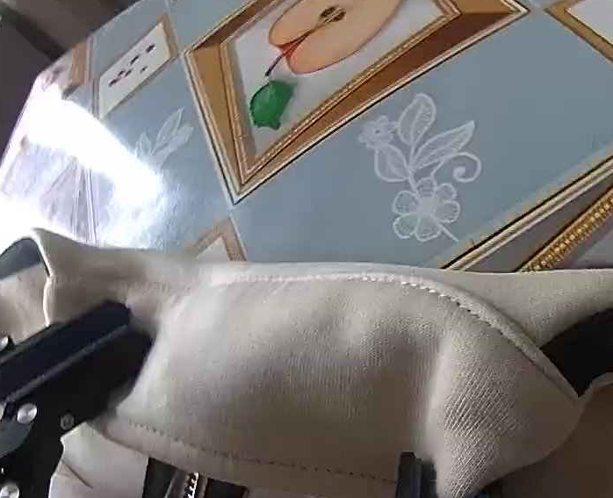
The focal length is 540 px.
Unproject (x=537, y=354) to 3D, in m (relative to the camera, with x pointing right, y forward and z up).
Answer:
(0.043, 0.092, -0.019)

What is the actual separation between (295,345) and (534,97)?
0.110 meters

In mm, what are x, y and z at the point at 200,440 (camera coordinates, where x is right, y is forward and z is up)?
(-30, 136, -49)

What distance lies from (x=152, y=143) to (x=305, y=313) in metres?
0.166

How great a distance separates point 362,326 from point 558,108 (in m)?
0.098

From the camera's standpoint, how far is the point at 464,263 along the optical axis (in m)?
0.146

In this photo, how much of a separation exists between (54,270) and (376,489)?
0.150 meters

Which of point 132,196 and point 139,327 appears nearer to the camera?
point 139,327

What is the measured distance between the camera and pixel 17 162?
0.351m

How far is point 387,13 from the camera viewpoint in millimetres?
216

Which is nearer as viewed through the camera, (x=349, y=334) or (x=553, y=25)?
(x=349, y=334)

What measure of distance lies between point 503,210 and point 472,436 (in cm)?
7.7

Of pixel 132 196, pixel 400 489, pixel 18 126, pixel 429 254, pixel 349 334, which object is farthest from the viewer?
pixel 18 126

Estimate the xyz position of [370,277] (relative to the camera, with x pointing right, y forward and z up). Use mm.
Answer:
(15, 122, -7)

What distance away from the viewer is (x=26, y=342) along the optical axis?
16.6 cm

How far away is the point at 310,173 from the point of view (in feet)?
0.629

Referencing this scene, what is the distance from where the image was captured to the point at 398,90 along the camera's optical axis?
0.191 m

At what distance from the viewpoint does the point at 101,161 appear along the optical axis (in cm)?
27.7

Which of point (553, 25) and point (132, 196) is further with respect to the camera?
point (132, 196)

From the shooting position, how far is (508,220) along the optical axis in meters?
0.145

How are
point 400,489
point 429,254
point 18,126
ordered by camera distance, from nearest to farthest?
point 400,489 < point 429,254 < point 18,126

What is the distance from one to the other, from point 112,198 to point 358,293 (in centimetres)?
17.6

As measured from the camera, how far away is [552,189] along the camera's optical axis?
14.3 cm
